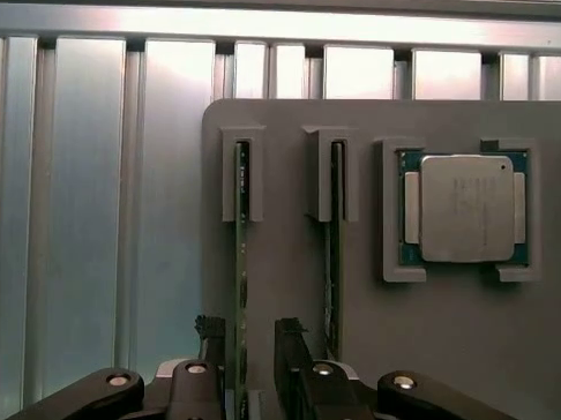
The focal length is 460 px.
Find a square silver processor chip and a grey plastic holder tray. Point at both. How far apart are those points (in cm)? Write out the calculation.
Square silver processor chip: pixel (466, 190), depth ~ 17.9 cm
Grey plastic holder tray: pixel (500, 338), depth ~ 19.1 cm
Difference across the image ~ 6.7 cm
Depth difference = 19.1 - 17.9 = 1.2 cm
Straight-line distance = sqrt(difference across the image**2 + depth difference**2) = sqrt(6.7**2 + 1.2**2) = 6.8 cm
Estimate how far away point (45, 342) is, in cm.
19.8
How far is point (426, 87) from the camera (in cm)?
20.2
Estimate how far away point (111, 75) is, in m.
0.202
